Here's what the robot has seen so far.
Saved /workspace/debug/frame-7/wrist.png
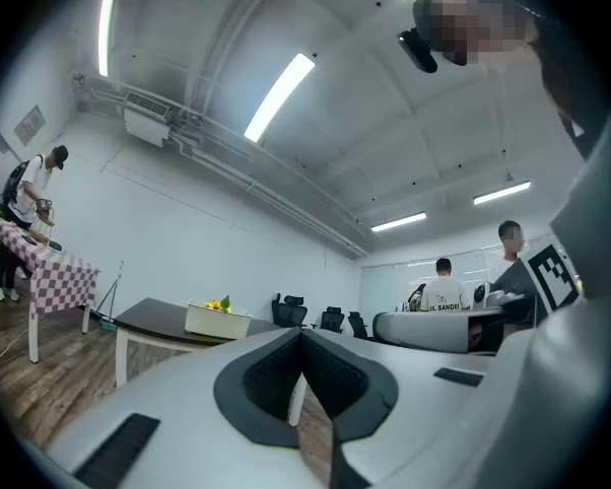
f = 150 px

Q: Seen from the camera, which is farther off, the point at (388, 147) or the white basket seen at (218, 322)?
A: The point at (388, 147).
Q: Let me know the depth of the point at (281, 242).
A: Approximately 3.13 m.
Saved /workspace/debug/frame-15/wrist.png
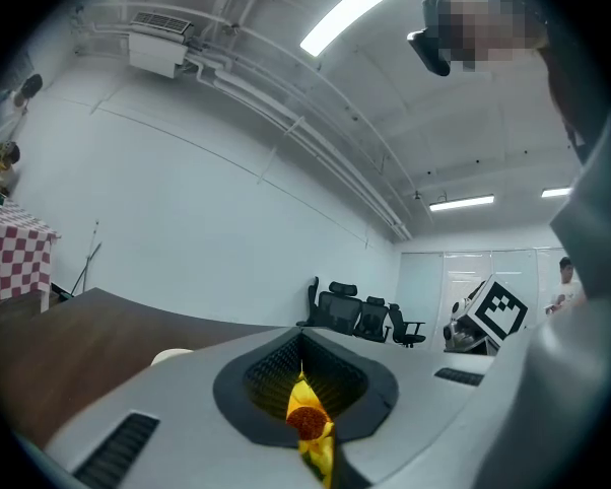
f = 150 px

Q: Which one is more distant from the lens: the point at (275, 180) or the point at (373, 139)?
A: The point at (373, 139).
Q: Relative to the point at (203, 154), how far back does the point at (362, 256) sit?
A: Approximately 1.53 m.
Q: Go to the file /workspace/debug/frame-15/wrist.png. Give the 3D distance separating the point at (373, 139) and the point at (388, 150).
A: Approximately 0.36 m.
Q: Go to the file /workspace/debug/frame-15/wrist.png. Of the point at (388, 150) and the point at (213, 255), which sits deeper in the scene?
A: The point at (388, 150).
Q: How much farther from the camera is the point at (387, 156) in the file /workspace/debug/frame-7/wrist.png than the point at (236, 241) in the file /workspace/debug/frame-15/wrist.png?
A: 0.92 m.
